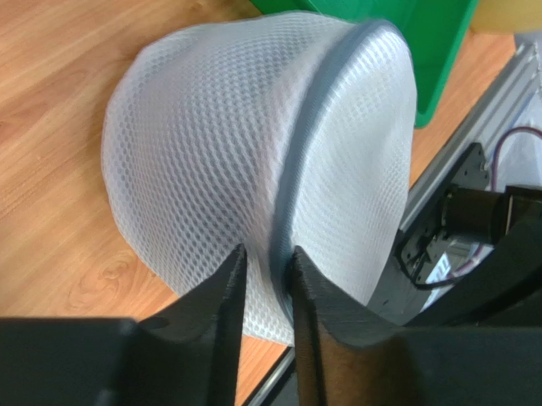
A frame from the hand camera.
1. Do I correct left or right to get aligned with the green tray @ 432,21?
My answer: right.
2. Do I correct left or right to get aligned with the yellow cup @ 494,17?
My answer: right.
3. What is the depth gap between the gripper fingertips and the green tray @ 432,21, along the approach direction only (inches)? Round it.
10 in in the pointing direction.
